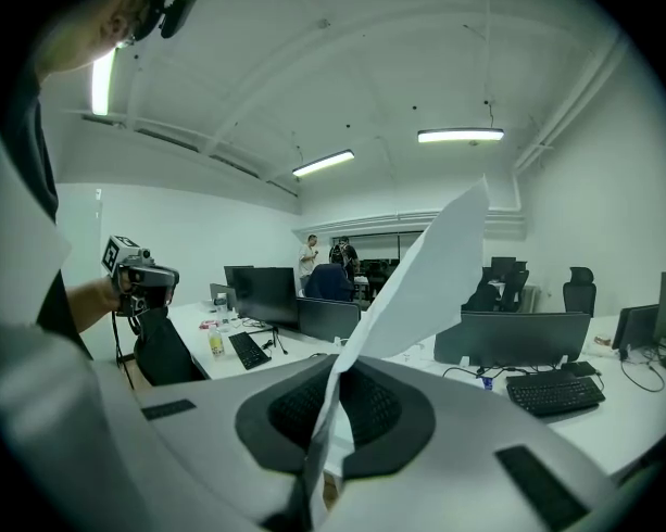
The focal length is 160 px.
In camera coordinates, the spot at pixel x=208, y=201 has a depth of 246.3 centimeters.
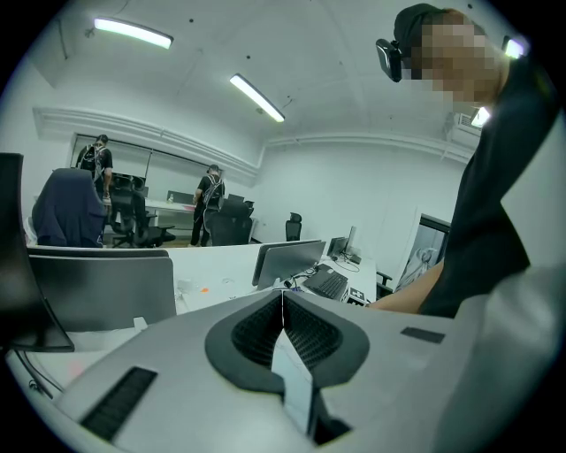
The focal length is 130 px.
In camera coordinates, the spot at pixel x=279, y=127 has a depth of 316.0 centimeters.
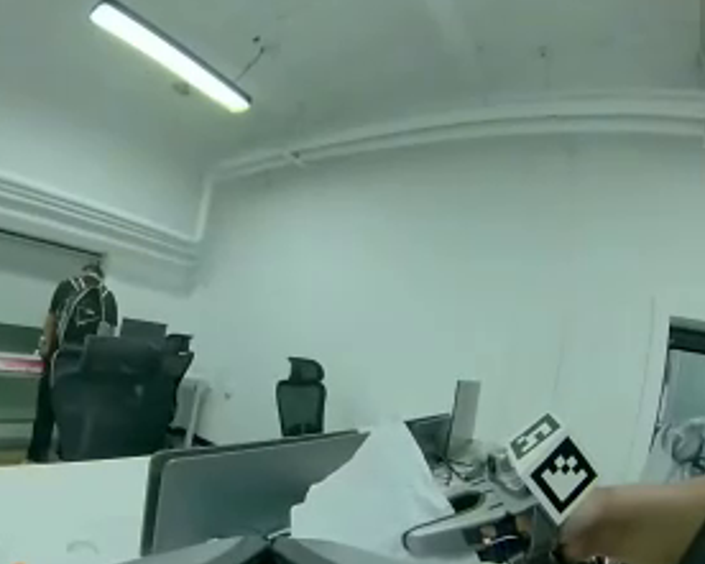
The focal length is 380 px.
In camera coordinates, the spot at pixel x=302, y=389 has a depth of 244.2 centimeters.
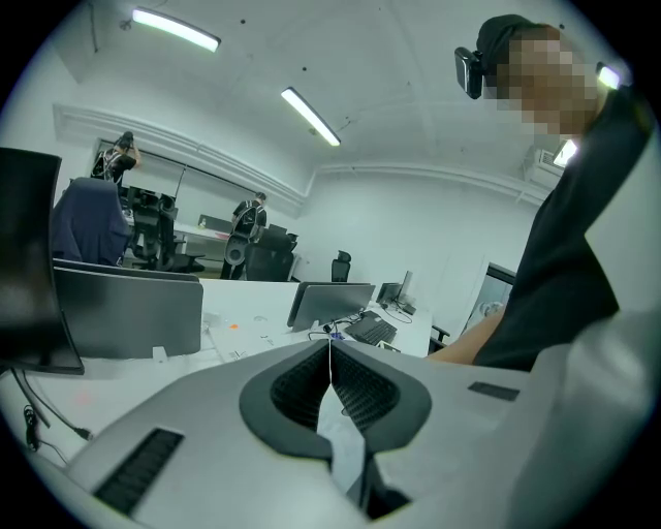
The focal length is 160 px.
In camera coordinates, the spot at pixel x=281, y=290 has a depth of 116.5 centimeters.
